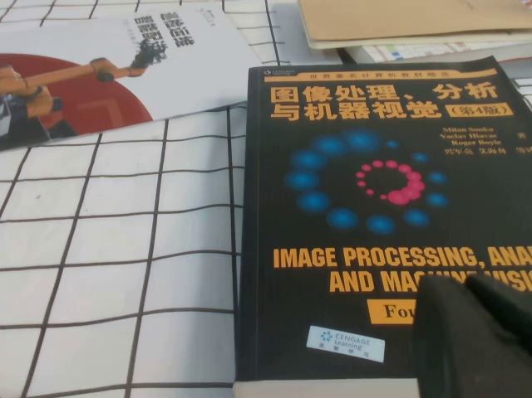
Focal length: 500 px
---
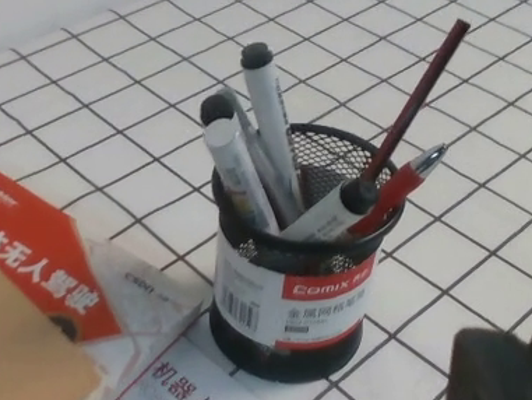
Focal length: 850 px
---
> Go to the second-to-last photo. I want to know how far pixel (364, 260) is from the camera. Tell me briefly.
Depth: 9.5 inches.
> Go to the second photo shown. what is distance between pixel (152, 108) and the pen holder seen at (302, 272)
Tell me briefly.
I get 11.4 inches.
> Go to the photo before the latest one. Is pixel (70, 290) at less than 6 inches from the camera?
No
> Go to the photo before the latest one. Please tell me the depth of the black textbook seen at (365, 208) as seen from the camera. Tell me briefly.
It's 10.6 inches away.
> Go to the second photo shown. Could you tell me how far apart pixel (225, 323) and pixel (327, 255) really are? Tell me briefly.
I get 3.4 inches.
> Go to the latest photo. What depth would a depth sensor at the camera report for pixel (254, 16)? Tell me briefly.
The camera is 29.9 inches from pixel (254, 16).
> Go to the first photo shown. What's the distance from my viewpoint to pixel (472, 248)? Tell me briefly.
It's roughly 9.6 inches from the lens.
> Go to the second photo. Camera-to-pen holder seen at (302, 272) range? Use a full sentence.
The camera is 15.6 inches from the pen holder seen at (302, 272).
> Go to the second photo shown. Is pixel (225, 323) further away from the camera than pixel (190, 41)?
No
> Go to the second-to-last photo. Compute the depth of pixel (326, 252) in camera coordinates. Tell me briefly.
Roughly 9.7 inches from the viewpoint.
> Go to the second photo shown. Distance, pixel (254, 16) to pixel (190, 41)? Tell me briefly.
Close to 2.8 inches.
